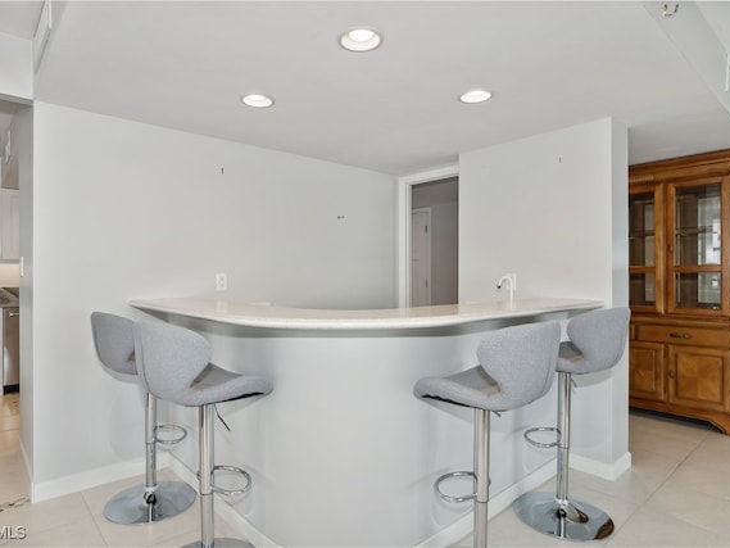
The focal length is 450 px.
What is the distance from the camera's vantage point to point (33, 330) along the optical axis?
7.87ft

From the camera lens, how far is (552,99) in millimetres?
2449

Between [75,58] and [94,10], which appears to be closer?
[94,10]

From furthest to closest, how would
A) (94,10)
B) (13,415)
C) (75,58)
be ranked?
(13,415) > (75,58) > (94,10)

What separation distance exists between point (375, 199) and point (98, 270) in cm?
243

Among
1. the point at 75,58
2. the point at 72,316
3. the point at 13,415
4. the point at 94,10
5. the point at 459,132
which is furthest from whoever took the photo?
the point at 13,415

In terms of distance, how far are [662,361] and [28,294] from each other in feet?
15.2

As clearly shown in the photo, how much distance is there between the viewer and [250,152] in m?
3.28

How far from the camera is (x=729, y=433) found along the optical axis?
3.55m

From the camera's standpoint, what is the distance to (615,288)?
111 inches

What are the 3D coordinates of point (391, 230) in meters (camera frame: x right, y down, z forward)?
(0.26, -0.42, 4.40)

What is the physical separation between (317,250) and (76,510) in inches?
91.2

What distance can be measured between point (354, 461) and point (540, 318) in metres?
1.55

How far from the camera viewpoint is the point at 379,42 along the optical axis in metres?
1.80

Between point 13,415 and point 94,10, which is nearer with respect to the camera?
point 94,10

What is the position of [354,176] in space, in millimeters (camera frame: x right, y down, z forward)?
(-95, -871, 4027)

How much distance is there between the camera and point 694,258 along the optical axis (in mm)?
3704

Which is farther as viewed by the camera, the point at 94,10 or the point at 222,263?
the point at 222,263

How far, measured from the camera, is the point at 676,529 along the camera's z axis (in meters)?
2.27

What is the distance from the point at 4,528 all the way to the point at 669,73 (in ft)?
12.6

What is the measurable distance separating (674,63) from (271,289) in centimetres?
269

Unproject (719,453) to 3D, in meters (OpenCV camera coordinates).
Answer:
(2.45, 1.24, 3.22)

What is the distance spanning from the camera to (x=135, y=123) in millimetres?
2728
